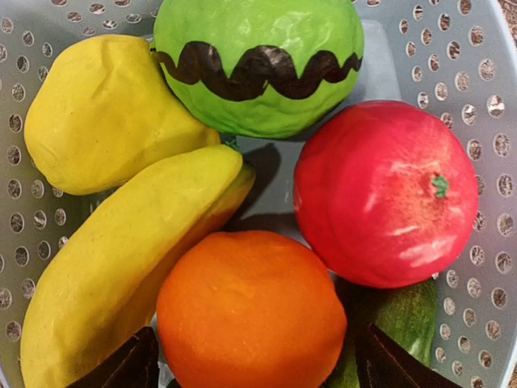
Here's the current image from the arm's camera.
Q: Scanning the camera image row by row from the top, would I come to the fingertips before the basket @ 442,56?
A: No.
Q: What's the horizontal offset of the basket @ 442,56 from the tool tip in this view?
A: Right 8.5 cm.
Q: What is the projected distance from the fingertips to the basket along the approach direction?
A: 5.1 cm.
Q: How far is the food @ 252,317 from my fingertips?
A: 2.8 cm.
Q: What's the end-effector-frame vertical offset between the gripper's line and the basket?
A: Up 10.6 cm.
